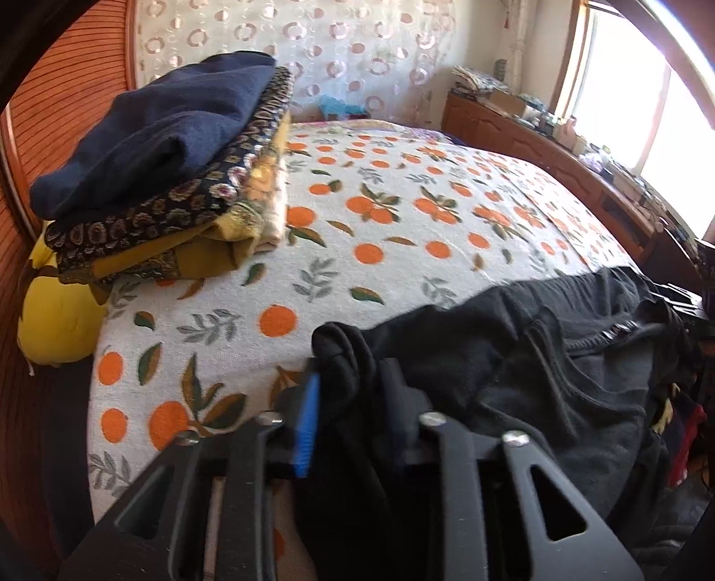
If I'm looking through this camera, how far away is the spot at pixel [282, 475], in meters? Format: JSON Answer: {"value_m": 0.062}
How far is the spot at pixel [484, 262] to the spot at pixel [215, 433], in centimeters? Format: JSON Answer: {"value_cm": 21.3}
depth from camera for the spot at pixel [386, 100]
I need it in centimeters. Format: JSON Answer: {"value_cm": 165.8}
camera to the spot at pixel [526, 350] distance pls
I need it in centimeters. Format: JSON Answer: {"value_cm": 12.6}
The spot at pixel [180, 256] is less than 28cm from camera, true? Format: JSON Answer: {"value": true}
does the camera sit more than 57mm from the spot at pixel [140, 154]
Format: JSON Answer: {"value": true}
